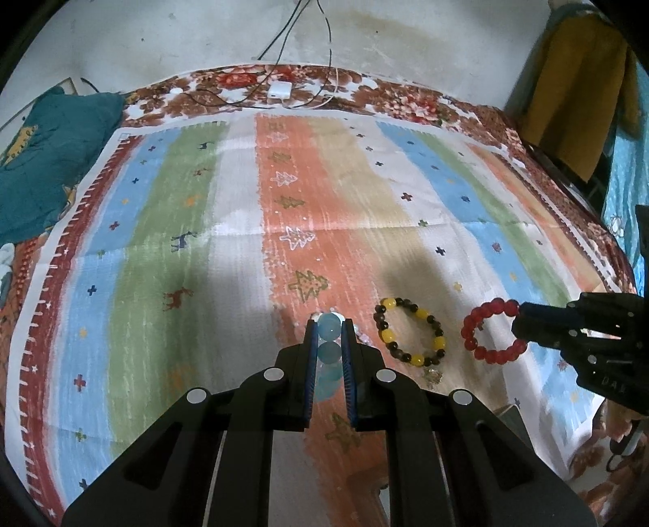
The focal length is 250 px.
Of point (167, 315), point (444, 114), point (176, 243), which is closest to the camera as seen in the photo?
point (167, 315)

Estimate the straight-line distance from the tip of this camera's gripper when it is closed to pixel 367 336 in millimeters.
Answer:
115

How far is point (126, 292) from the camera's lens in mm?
209

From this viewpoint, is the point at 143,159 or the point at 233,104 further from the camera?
the point at 233,104

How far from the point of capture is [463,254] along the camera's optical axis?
0.330 metres

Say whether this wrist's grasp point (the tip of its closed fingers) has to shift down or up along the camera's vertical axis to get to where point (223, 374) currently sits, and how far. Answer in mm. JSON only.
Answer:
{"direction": "down", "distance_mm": 57}

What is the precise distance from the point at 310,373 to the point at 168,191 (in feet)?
1.212

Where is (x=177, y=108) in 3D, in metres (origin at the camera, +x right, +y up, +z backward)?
(-0.430, 0.452, -0.500)

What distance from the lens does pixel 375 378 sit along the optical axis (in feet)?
0.248

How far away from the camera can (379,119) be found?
0.613 m

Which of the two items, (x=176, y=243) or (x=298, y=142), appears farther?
(x=298, y=142)

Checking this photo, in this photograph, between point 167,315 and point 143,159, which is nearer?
point 167,315

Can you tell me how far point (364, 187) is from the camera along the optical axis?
1.277ft

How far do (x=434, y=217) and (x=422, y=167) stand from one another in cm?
17.0

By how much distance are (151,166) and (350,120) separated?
0.484 meters

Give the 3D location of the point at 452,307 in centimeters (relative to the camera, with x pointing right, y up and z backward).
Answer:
(15.0, -4.7, -27.4)

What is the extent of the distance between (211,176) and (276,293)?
24.0 centimetres

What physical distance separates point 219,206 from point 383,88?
0.789m

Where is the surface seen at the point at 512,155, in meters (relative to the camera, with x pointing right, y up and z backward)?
(0.784, 0.483, -0.768)

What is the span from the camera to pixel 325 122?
53.0 cm

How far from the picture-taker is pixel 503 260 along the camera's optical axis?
345mm

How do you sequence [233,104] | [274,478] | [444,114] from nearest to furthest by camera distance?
[274,478]
[233,104]
[444,114]

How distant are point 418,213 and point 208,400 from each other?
0.377 m

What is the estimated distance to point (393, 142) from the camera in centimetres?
52.9

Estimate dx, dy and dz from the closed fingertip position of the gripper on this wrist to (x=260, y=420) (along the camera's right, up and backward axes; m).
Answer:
(-0.019, -0.007, 0.073)

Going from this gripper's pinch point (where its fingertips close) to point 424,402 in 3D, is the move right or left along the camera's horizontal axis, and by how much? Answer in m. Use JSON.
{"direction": "right", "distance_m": 0.029}

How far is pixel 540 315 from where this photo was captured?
5.09 inches
